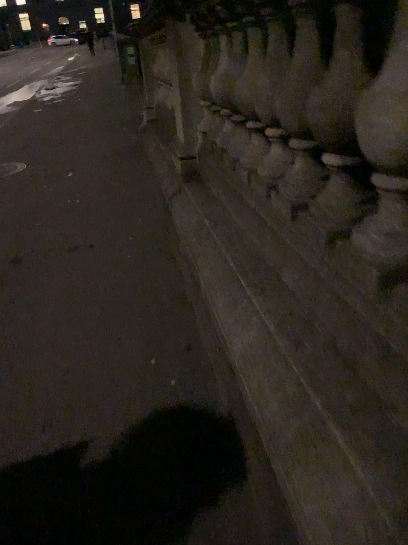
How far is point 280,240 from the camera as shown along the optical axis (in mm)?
1498

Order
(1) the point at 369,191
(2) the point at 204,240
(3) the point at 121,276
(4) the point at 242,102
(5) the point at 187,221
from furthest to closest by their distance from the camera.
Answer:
(3) the point at 121,276 > (5) the point at 187,221 > (2) the point at 204,240 > (4) the point at 242,102 > (1) the point at 369,191

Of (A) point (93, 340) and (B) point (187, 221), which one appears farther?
(B) point (187, 221)

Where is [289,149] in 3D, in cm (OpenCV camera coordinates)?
(30, -41, 156)

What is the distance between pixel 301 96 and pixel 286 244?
1.50 ft

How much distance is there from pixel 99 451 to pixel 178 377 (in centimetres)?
46

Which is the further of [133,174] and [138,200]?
[133,174]

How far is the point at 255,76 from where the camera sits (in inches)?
68.3

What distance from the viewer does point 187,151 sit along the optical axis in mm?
2861

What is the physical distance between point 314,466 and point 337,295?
0.39 m

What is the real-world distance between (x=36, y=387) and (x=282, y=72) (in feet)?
5.30

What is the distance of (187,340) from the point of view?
7.12 ft

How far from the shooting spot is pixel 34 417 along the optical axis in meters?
1.83

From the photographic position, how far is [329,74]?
3.86ft

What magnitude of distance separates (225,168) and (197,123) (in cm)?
57

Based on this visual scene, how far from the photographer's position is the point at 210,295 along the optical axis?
1776mm

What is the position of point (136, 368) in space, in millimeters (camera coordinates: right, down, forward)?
(-303, 459, 2035)

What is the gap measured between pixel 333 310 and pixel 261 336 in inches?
10.8

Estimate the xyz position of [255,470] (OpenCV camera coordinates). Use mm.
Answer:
(150, 588, 1302)

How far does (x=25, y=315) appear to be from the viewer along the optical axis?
99.4 inches

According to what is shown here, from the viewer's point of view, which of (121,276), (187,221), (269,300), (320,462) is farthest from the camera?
(121,276)

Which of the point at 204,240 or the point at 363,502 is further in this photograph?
the point at 204,240

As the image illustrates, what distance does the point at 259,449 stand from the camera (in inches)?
45.3
